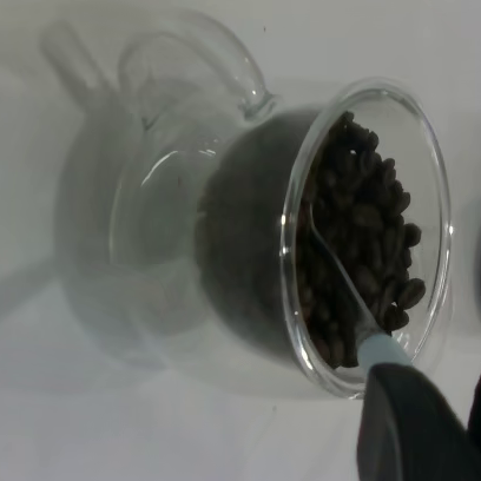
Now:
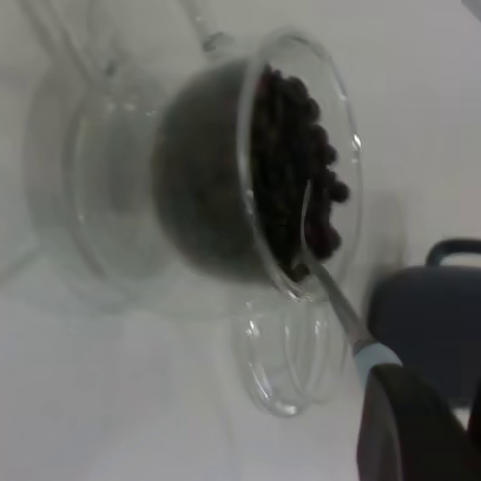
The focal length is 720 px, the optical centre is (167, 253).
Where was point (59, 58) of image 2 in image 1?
[98, 104]
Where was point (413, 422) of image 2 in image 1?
on the gripper
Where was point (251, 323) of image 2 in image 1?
hidden
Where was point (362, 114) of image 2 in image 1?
[476, 27]
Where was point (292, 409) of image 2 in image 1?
hidden
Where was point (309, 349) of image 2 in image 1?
hidden
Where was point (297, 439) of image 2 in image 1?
hidden
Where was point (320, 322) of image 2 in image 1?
hidden
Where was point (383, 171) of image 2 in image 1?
out of view
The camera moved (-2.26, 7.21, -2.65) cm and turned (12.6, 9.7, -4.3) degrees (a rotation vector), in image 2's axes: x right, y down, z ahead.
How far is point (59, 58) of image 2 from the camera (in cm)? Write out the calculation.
Match in image 1: (98, 104)
Lens distortion: small
Corrected for the turn = (98, 104) rotated by (-12.6, -9.7, 4.3) degrees = (-20, 253)
Parallax in y = 253 - 58 = 195 px
Pixels from centre = 253 - 253 = 0 px
Depth = (focal length * move down - pixels from centre * move ahead) / parallax = (720 * 7.21 - 0 * (-2.65)) / 195 = (5191.2 - 0) / 195 = 5191.2 / 195 = 26.6 cm
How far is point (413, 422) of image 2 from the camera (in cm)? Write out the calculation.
Match in image 1: it moves with the camera, so can't triangulate
Estimated depth: about 10.4 cm
